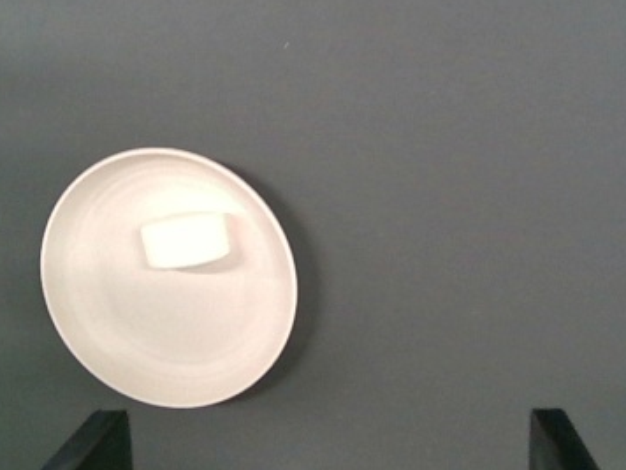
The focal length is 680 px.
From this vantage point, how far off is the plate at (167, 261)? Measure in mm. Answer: about 474 mm
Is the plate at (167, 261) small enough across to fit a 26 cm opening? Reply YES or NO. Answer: YES
